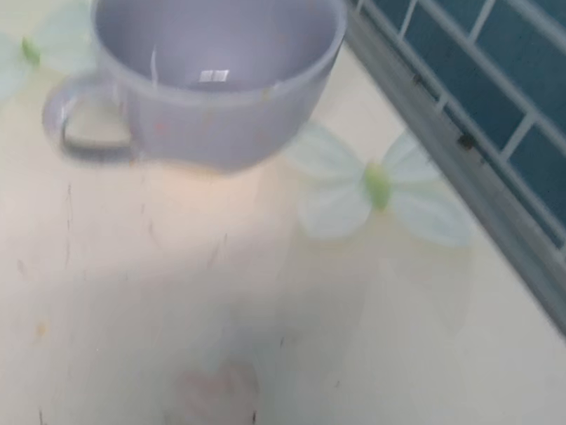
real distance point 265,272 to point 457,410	4 inches
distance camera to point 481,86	14 inches
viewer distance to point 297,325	9 inches
